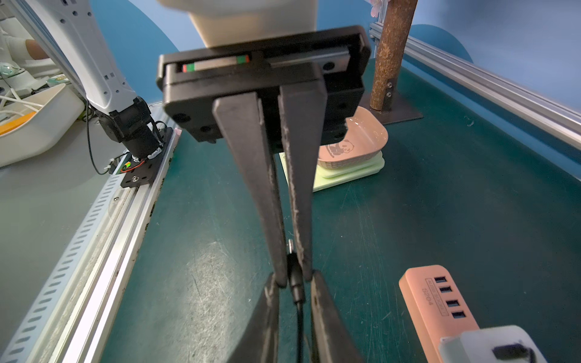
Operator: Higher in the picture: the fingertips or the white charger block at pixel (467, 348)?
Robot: In the picture, the fingertips appear higher than the white charger block at pixel (467, 348).
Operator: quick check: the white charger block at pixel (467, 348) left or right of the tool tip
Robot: My answer: right.
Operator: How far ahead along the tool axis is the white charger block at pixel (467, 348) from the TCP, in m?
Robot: Roughly 0.022m.
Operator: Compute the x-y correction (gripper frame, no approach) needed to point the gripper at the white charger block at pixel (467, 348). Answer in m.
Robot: It's 0.135m to the right and 0.096m down.
